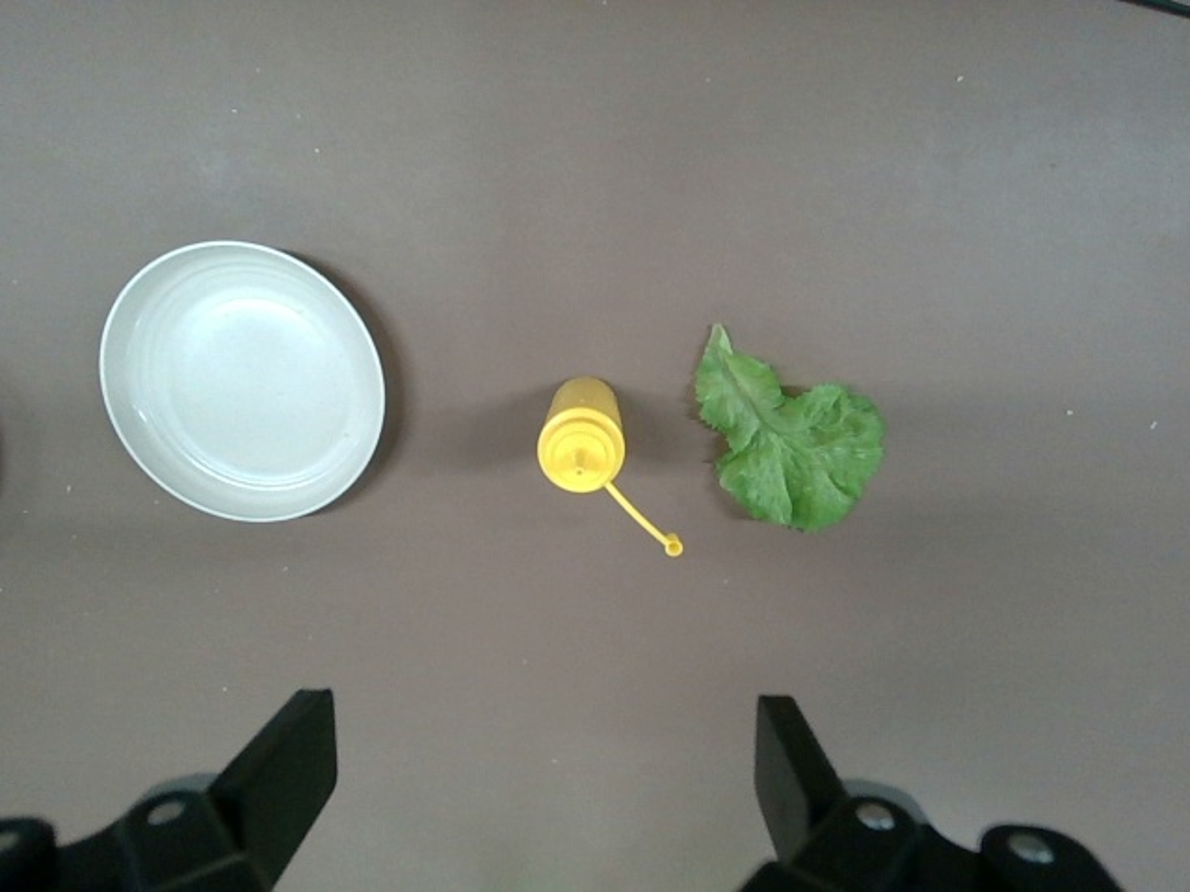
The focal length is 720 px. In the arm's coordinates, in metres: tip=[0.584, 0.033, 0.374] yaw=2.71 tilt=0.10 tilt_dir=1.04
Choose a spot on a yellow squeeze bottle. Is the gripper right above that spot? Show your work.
Yellow squeeze bottle: pixel (581, 445)
Going straight down, the gripper lands at: (578, 470)
Error right in the image ≈ 0.001 m
Error up in the image ≈ 0.013 m
Image right, in the arm's axes = (cos(yaw), sin(yaw)) = (cos(2.71), sin(2.71)) = (-0.908, 0.418)
Image up, in the arm's axes = (-sin(yaw), cos(yaw)) = (-0.418, -0.908)
Move = error right × image right + error up × image up = 0.001 × (-0.908, 0.418) + 0.013 × (-0.418, -0.908) = (-0.006, -0.011) m
Target = tip + move = (0.584, 0.033) + (-0.006, -0.011) = (0.578, 0.022) m
Length of the move = √((-0.006)² + (-0.011)²) = 0.013 m
Lined up (within 0.02 m)? 0.013 < 0.02, so yes
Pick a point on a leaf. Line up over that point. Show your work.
Leaf: pixel (800, 463)
Going straight down, the gripper lands at: (578, 470)
Error right in the image ≈ 0.157 m
Error up in the image ≈ -0.033 m
Image right, in the arm's axes = (cos(yaw), sin(yaw)) = (cos(2.71), sin(2.71)) = (-0.908, 0.418)
Image up, in the arm's axes = (-sin(yaw), cos(yaw)) = (-0.418, -0.908)
Move = error right × image right + error up × image up = 0.157 × (-0.908, 0.418) + (-0.033) × (-0.418, -0.908) = (-0.129, 0.096) m
Target = tip + move = (0.584, 0.033) + (-0.129, 0.096) = (0.455, 0.129) m
Length of the move = √((-0.129)² + 0.096²) = 0.161 m
Already lined up (within 0.02 m)? 0.161 ≥ 0.02, so no
